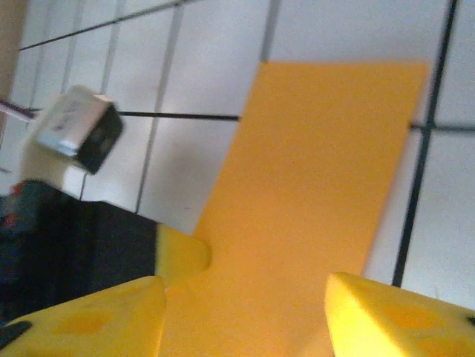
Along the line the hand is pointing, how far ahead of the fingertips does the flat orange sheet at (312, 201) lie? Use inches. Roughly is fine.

About 3 inches.

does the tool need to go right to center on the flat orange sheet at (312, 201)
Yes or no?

yes

